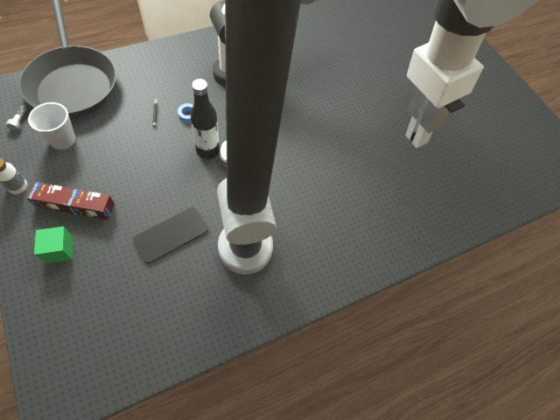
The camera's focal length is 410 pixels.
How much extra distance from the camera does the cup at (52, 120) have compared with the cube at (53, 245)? About 16.2 cm.
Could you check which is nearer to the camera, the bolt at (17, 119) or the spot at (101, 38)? The bolt at (17, 119).
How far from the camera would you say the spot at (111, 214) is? About 95.6 cm.
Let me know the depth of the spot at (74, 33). About 233.3 cm.
